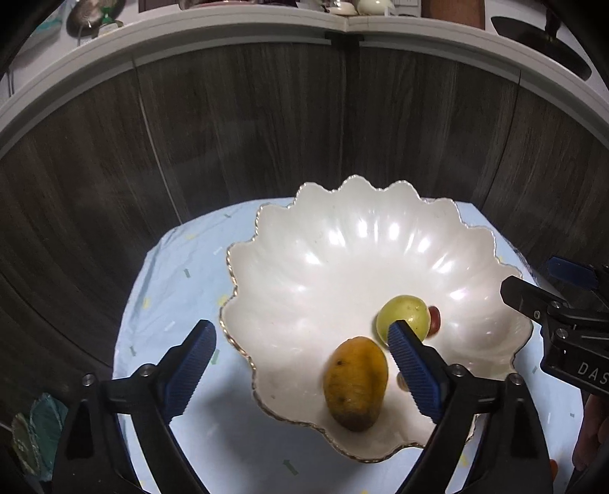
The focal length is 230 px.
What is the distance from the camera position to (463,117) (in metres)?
0.28

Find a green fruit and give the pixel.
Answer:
(403, 315)

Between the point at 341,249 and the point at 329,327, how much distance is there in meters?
0.10

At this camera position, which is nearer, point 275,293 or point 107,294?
point 275,293

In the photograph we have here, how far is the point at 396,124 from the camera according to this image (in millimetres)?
407

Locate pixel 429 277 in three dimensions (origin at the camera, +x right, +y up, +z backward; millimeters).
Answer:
(148, -22, -241)

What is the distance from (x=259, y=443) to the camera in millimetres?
141

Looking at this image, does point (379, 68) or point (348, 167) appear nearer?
point (379, 68)

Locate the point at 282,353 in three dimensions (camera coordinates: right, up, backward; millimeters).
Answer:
(-15, -75, -175)

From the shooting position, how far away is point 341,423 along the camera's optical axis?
0.406ft

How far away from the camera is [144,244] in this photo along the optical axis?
36.1cm

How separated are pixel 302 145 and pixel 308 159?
4.4 centimetres

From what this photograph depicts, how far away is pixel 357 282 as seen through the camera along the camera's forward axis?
0.24 metres

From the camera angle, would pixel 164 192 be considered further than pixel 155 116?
Yes

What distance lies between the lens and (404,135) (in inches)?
16.11

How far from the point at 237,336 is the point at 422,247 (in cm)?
22.9

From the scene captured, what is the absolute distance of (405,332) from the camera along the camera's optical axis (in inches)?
3.74

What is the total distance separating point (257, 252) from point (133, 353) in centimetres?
17.1

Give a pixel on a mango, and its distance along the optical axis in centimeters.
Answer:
[356, 384], 13.3 centimeters
